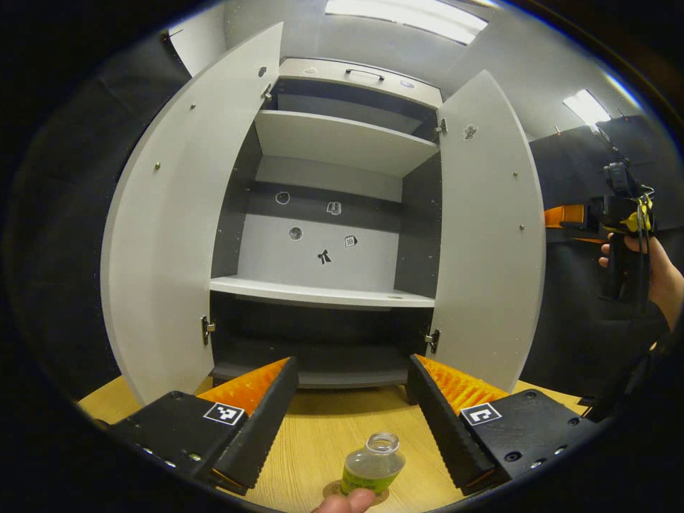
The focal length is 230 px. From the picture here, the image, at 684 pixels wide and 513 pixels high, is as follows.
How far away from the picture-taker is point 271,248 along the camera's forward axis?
632mm

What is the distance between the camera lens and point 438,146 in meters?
0.492

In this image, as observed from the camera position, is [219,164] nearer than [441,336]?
Yes

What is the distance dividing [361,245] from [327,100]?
1.693 feet

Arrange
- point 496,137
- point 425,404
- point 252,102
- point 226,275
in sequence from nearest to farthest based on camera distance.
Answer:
point 425,404, point 496,137, point 252,102, point 226,275

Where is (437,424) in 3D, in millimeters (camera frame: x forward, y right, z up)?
(73, 44, -92)

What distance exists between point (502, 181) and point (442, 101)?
43.2 centimetres

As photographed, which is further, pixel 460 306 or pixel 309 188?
pixel 309 188

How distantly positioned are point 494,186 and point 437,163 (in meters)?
0.241

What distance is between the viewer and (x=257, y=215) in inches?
24.53

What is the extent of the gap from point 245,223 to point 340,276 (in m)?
0.331

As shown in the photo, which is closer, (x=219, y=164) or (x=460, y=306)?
(x=219, y=164)

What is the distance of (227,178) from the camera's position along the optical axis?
0.358m

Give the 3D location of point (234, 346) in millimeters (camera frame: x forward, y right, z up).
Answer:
(481, -272, -252)

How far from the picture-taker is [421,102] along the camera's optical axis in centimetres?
46.9

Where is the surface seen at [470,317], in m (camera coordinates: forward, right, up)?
(0.329, 0.217, -0.117)

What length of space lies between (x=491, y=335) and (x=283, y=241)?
22.38 inches

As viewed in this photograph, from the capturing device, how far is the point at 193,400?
0.065m

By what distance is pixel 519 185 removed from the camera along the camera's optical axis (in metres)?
0.250

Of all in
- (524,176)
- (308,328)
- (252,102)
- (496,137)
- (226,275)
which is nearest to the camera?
(524,176)

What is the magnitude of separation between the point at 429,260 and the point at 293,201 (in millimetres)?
418

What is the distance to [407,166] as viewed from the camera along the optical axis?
24.50 inches

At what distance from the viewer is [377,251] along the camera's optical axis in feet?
2.238
